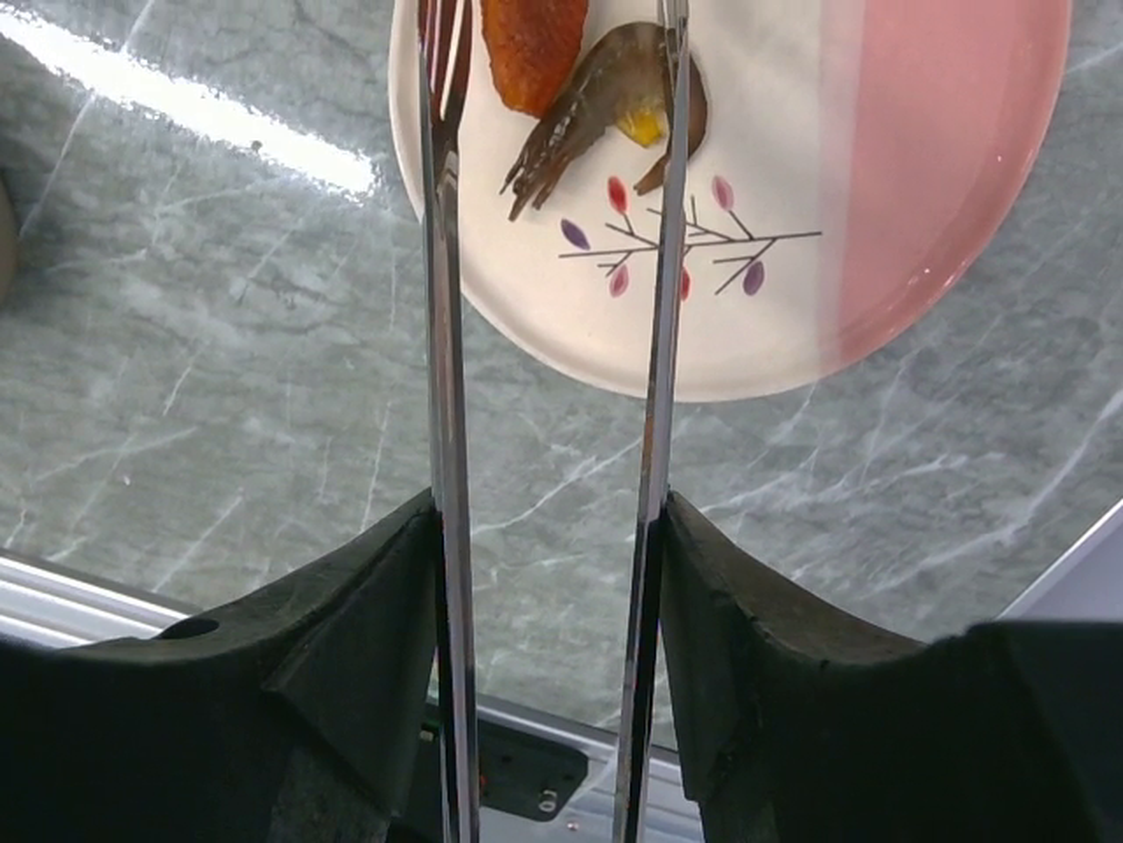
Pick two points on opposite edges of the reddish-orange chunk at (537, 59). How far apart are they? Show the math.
Real span ≈ 2.6 cm
Edges: (490, 59), (576, 59)
Span in pixels = 576 − 490 = 86 px
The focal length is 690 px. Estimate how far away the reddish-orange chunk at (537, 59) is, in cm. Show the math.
Depth = focal length × real span / span in pixels = 690 × 2.6 / 86 = 20.9 cm
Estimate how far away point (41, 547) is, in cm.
35.0
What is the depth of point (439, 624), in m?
0.132
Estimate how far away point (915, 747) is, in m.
0.040
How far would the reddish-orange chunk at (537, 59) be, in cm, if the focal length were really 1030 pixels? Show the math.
Depth = focal length × real span / span in pixels = 1030 × 2.6 / 86 = 31.1 cm
